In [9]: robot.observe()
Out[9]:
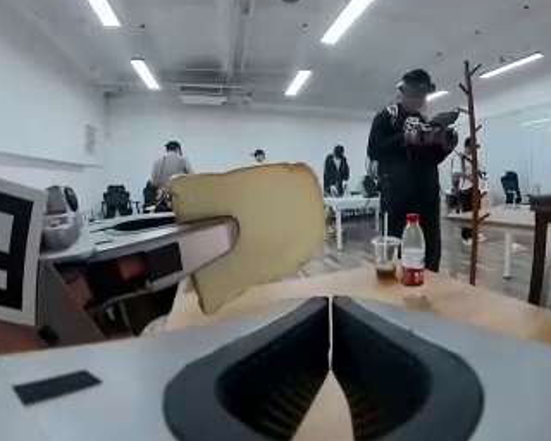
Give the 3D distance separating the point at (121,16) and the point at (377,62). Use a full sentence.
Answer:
The point at (121,16) and the point at (377,62) are 4.93m apart.
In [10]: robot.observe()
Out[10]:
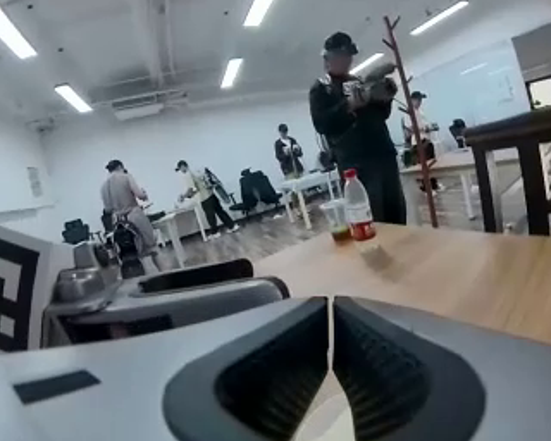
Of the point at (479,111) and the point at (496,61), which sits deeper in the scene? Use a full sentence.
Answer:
Of the point at (479,111) and the point at (496,61), the one with the larger depth is the point at (479,111).
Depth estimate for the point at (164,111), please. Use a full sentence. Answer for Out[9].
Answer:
The point at (164,111) is at a depth of 5.45m.
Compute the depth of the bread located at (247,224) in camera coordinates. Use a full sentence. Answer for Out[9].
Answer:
The estimated depth of the bread located at (247,224) from the camera is 0.21m.
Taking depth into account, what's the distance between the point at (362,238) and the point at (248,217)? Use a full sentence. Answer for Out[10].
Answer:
Measured in 3D, the distance from the point at (362,238) to the point at (248,217) is 5.54m.
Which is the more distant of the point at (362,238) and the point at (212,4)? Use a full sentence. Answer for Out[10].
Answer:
Between the point at (362,238) and the point at (212,4), the one lying at greater depth is the point at (212,4).
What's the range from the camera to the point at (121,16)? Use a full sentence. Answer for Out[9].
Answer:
The distance between the lens and the point at (121,16) is 2.84m.
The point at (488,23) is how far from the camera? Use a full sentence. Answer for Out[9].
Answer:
The point at (488,23) lies at roughly 2.68m from the camera.
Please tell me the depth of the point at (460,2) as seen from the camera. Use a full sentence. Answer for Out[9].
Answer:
Measured from the camera, the point at (460,2) is 2.38m away.
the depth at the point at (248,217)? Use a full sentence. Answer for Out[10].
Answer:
The distance from the camera to the point at (248,217) comes out to 6.14m.
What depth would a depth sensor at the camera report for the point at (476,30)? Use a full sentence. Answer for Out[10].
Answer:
The depth at the point at (476,30) is 3.30m.
